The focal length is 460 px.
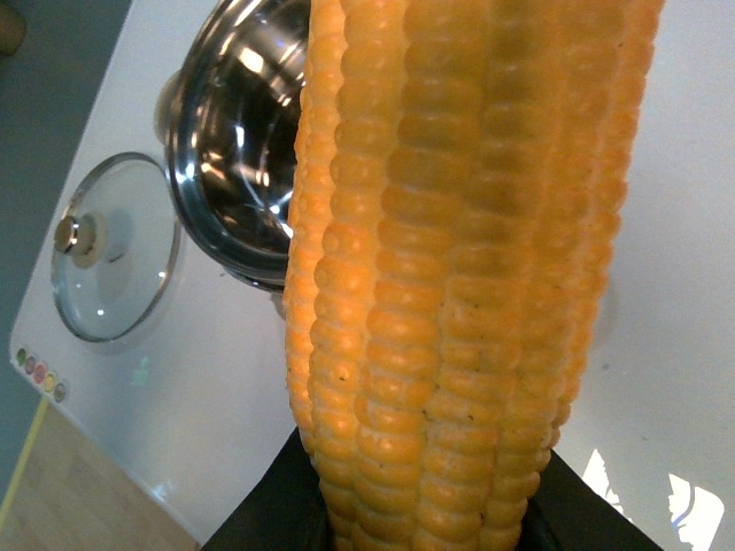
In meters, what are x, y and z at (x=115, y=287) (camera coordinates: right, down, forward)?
(-0.303, 0.008, 0.546)

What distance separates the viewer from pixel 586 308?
64 mm

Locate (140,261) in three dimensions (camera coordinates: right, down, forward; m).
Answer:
(-0.266, -0.023, 0.533)

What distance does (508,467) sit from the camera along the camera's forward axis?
0.062 metres

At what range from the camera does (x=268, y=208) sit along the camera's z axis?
386mm

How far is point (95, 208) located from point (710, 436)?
67.0cm

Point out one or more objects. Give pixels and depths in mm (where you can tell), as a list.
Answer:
- pot [230,139]: 371 mm
- glass lid [114,248]
- corn [461,287]: 58 mm

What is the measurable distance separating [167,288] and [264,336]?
0.151 meters

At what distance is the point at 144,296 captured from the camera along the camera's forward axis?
522 mm

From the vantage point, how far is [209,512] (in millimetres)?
433

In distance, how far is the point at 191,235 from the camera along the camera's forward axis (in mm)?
310

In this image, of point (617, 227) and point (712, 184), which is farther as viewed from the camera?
point (712, 184)

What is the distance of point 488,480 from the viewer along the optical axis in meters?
0.062

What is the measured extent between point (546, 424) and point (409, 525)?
0.024 meters

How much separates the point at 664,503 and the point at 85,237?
0.585m

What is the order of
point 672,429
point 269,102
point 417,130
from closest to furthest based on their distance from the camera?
point 417,130 < point 672,429 < point 269,102

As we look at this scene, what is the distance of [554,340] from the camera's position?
6.1 cm

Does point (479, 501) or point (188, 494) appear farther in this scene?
point (188, 494)
